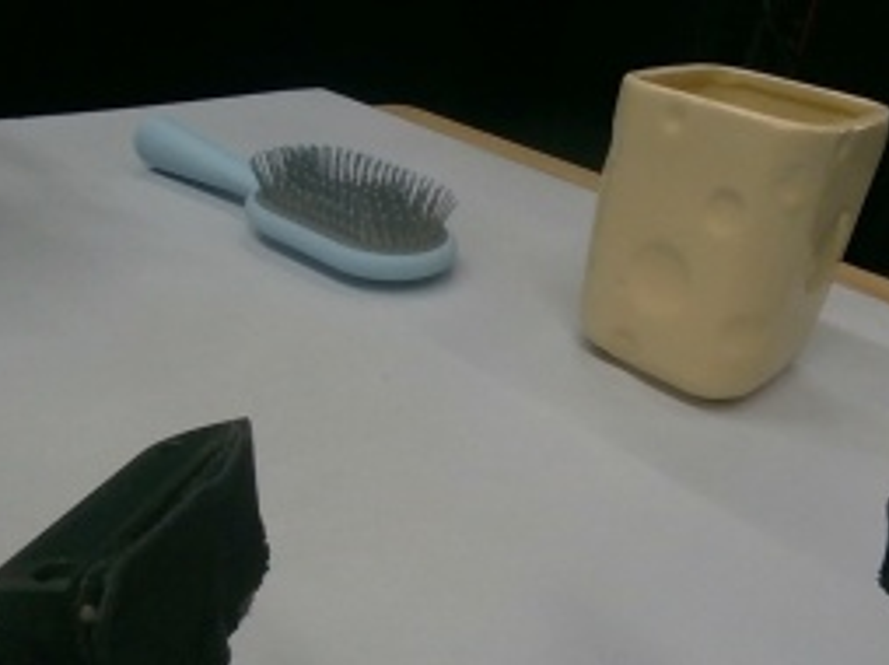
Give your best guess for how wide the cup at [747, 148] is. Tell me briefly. It's about 9.3 centimetres across.
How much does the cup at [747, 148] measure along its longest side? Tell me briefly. It's 13.2 centimetres long.
